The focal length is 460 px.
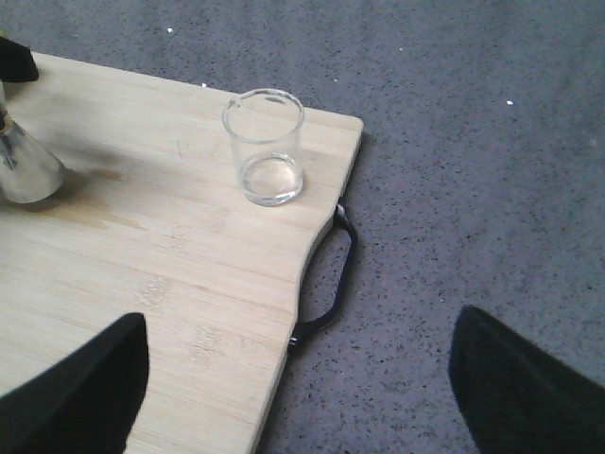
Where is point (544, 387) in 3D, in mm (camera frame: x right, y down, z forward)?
(40, 28, 78)

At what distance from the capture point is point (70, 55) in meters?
0.45

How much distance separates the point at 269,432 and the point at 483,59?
0.38 m

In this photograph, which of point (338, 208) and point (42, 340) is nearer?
point (42, 340)

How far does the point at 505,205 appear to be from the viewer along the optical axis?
1.093 ft

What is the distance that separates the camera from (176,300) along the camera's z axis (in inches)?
10.45

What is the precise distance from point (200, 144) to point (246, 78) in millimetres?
111

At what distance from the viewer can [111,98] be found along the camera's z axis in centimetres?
37.9

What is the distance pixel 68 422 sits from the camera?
0.08 metres

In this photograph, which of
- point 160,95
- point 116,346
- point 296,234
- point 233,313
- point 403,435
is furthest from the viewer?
point 160,95

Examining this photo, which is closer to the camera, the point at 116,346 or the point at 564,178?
the point at 116,346

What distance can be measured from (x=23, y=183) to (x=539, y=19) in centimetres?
50.5

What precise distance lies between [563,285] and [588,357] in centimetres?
4.7

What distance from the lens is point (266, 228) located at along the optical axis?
298 millimetres

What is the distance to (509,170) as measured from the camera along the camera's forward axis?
35.5 centimetres

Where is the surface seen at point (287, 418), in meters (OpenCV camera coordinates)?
(-0.009, 0.105, 0.243)

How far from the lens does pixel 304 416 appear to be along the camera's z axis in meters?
0.24
